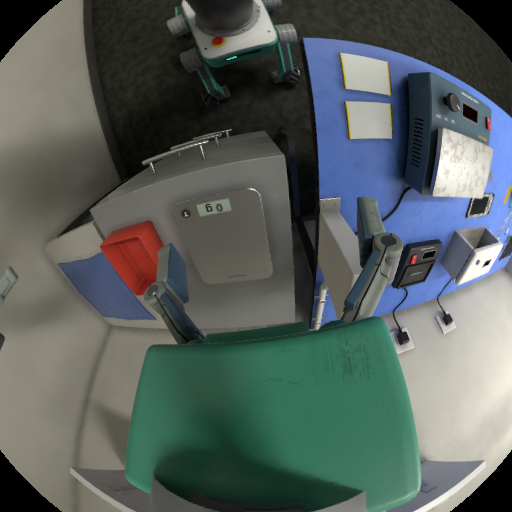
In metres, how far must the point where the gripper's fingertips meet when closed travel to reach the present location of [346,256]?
0.145

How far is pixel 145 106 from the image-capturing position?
690mm

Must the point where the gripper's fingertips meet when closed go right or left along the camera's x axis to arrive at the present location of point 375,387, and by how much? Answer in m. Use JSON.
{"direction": "right", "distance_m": 0.019}

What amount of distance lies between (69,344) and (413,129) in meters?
1.154

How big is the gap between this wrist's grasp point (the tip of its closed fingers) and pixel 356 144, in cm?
23.8

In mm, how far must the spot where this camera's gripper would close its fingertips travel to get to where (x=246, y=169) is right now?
220

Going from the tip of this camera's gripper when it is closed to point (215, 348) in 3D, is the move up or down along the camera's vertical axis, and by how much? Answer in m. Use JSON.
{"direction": "down", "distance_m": 0.040}

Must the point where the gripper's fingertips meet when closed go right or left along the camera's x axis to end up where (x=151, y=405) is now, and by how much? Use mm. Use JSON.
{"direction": "left", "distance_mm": 32}

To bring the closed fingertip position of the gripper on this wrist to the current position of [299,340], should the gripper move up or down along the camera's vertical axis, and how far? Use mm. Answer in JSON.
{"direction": "down", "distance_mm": 35}

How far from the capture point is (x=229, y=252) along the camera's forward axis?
0.397 metres

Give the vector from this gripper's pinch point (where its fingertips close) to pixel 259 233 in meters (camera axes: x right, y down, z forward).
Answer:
(0.002, -0.027, 0.241)

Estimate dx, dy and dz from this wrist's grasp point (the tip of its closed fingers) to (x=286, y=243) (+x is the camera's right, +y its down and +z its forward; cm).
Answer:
(6.0, -1.1, 27.9)

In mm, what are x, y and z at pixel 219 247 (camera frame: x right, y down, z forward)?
(-74, -17, 388)

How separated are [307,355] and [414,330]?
749 millimetres

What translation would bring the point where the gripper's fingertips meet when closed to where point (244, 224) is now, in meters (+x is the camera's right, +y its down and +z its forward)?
(-0.026, -0.043, 0.228)

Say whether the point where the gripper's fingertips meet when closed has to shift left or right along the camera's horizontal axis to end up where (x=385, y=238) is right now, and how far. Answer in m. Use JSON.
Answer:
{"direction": "right", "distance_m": 0.053}

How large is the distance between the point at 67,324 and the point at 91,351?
0.170 m

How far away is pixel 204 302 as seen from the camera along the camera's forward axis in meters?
0.542

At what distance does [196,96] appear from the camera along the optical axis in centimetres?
69.7

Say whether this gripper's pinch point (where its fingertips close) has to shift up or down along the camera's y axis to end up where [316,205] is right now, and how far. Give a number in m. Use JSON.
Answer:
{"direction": "up", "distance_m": 0.074}
